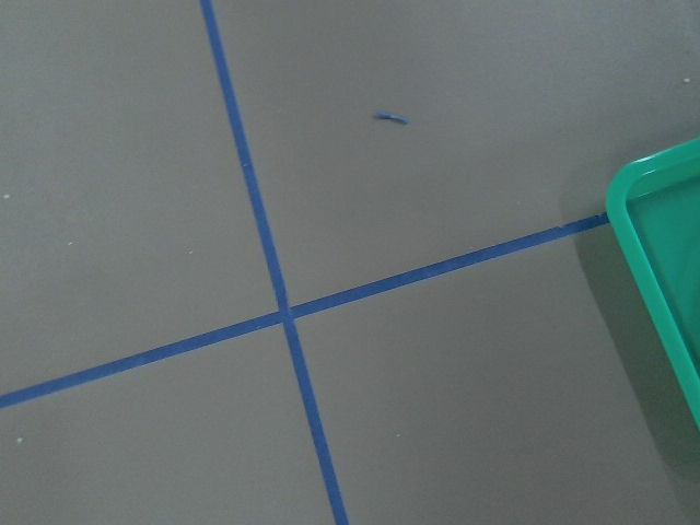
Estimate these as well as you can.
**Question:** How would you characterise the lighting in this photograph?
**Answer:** The lighting is rather dim and diffuse, with a soft shadow visible on the surface.

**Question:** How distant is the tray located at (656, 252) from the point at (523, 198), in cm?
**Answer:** I'd say 11.4cm.

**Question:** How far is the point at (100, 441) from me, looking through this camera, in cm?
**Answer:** Around 41.6cm.

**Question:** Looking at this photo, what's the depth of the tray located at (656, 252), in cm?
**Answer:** 41.2cm or so.

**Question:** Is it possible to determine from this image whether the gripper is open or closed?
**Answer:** No, this cannot be determined, as no gripper fingers or jaws are visible in the image.

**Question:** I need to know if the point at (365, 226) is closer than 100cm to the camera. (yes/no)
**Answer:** Yes

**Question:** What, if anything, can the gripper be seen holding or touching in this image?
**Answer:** Nothing; no gripper is visible.

